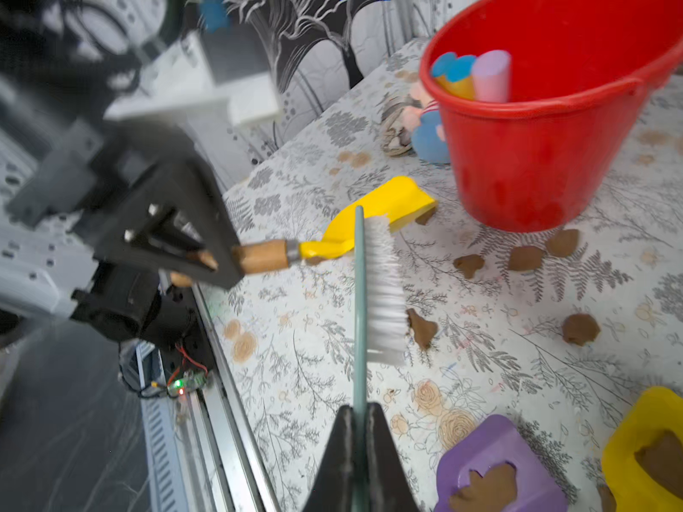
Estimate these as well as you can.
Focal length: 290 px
> Estimate how far from the lens the surface at (243, 468) is. (in cm) Tell me briefly.
32.7 cm, roughly.
> Estimate how far from the lens the surface at (241, 411) is. (in cm) Tell me briefly.
36.7 cm, roughly.
> Estimate how far from the lens the surface at (140, 248) is. (in cm) Tell me briefly.
18.2 cm, roughly.
> Estimate how far from the lens the surface at (620, 422) is. (in cm) Tell me briefly.
22.3 cm, roughly.
> Estimate how far from the lens the surface at (181, 240) is. (in cm) Tell me briefly.
22.0 cm, roughly.
> Estimate how far from the lens the surface at (223, 434) is. (in cm) Tell me briefly.
35.7 cm, roughly.
> Work out how far the surface at (493, 74) is from the camera's viewpoint. (in cm) Tell me briefly.
Looks like 20.3 cm.
